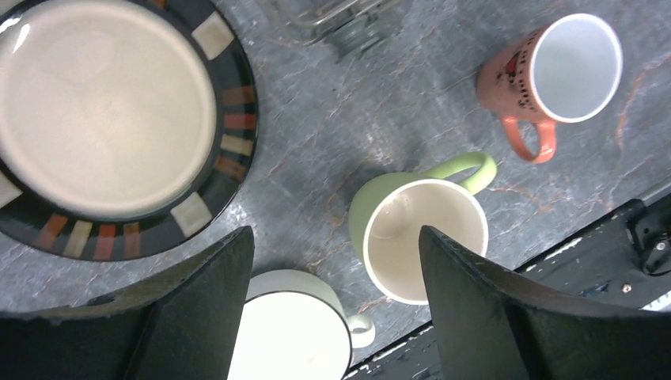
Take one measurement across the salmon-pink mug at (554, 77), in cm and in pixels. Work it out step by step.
Real size ≈ 6.9 cm
Edges: (526, 37), (585, 120)
Apparent size = √((585 − 526)² + (120 − 37)²) = 102 px
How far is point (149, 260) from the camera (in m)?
0.29
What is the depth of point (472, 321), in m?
0.09
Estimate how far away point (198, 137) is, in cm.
26.6
